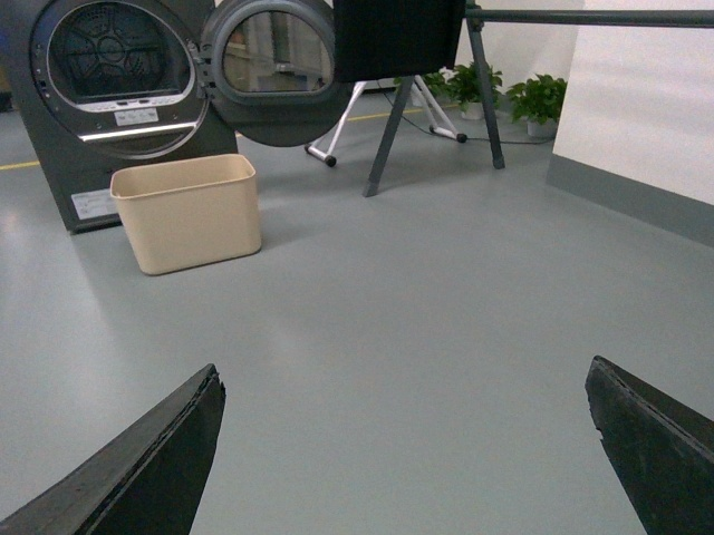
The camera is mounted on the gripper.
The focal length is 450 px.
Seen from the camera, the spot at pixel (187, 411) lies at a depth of 3 in.
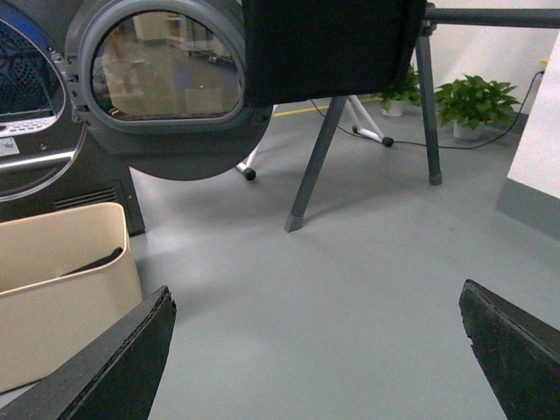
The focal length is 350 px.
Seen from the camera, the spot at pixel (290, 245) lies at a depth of 41 in.
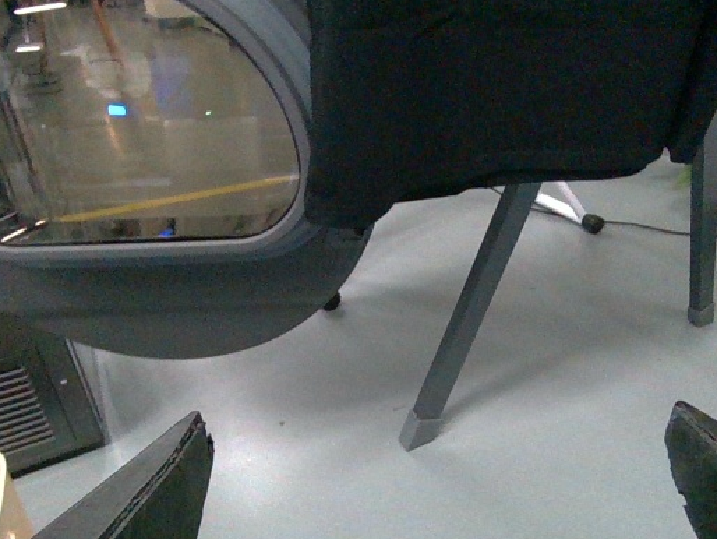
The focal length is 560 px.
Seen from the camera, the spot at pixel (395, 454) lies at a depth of 32 in.
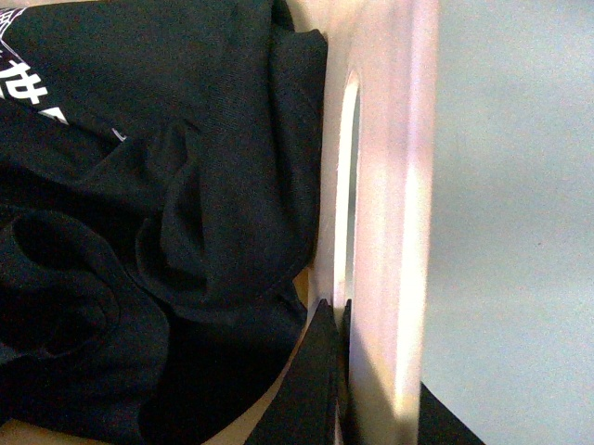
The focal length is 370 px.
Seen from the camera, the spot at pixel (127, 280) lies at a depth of 8 in.
